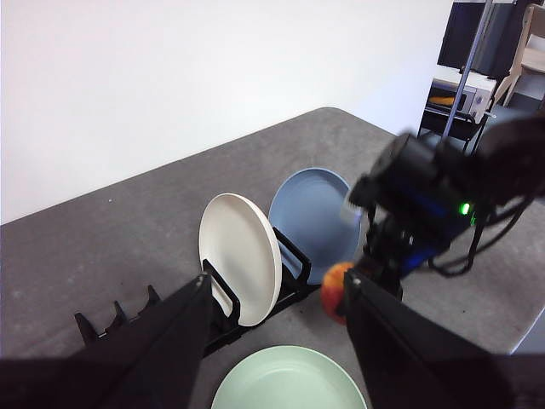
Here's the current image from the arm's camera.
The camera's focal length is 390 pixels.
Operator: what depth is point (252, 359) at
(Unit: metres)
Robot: 0.552 metres
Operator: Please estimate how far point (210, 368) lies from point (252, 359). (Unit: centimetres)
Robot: 6.3 centimetres
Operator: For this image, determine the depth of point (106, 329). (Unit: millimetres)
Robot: 598 millimetres
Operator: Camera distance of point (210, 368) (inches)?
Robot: 22.0 inches
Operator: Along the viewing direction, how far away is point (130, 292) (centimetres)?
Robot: 65.7 centimetres
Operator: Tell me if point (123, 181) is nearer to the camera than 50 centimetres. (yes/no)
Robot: no
